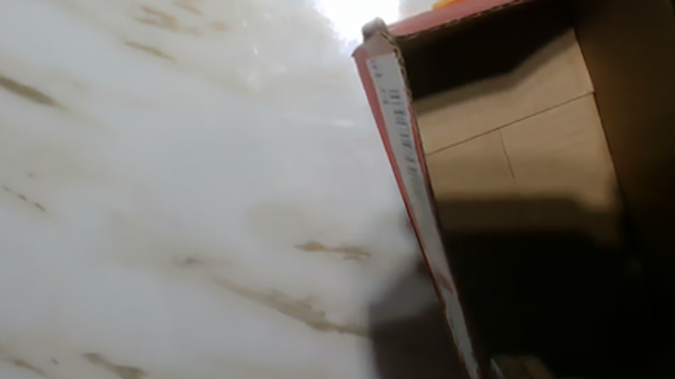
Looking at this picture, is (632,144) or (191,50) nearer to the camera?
(632,144)

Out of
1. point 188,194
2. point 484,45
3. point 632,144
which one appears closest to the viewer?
point 632,144

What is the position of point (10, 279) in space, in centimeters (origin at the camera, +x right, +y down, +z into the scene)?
(-19.5, 5.4, 43.7)

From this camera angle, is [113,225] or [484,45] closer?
[484,45]

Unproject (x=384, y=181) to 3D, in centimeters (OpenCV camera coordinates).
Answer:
(2.8, -0.5, 41.5)

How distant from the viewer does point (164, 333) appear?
43.7 cm

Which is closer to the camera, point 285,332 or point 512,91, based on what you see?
point 512,91

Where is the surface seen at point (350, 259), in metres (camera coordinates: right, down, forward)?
(0.008, 0.043, 0.423)

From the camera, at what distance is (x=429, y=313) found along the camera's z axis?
42.5cm

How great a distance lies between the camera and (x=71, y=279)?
1.428ft

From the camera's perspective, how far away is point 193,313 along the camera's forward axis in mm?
434

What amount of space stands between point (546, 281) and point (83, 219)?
279 mm

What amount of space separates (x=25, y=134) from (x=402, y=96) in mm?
289

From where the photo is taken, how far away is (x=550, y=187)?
40.5 centimetres

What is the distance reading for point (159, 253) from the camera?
43.0cm

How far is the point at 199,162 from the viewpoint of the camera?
420 mm

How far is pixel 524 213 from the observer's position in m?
0.407

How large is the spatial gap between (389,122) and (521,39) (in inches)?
7.36

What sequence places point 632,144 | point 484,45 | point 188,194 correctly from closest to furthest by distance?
point 632,144 → point 484,45 → point 188,194

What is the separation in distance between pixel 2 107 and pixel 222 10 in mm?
139

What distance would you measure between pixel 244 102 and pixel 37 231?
14.5 centimetres

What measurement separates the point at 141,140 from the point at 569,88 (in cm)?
25.1

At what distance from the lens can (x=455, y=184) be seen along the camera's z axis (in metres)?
0.407
